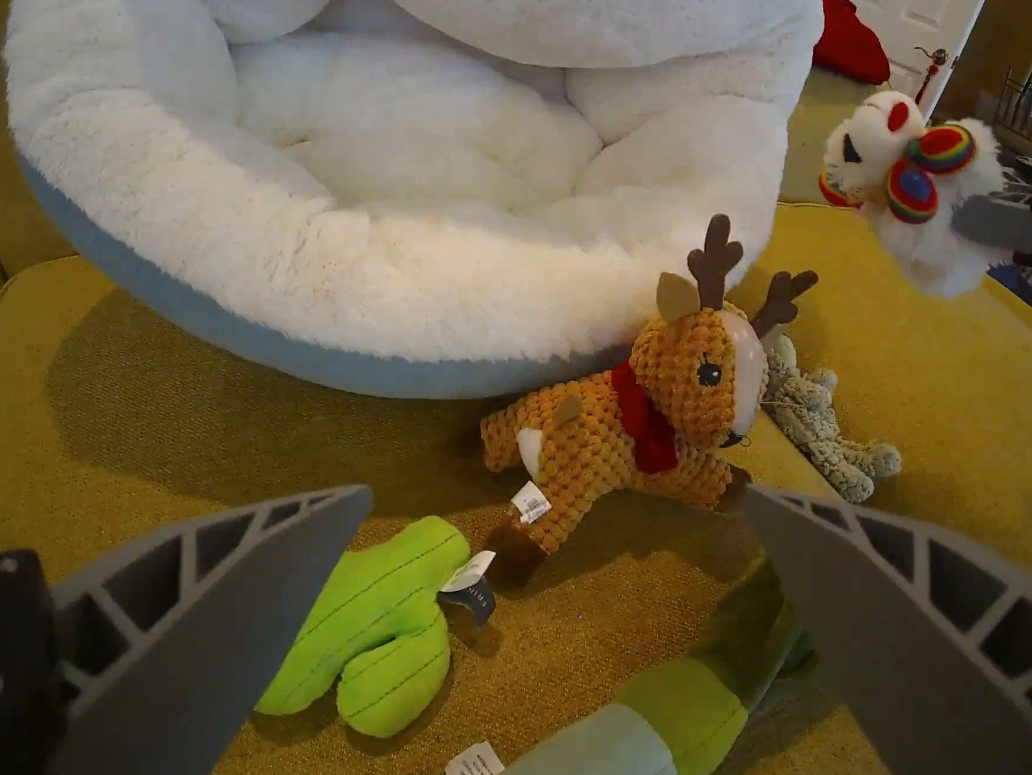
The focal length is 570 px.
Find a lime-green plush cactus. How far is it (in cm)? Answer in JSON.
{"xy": [375, 627], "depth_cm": 21.1}
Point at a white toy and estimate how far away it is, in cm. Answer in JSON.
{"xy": [901, 170], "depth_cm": 26.1}
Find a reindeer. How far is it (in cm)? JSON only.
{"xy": [648, 423], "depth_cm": 28.0}
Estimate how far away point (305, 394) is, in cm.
33.5
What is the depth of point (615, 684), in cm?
23.7
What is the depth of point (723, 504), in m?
0.309
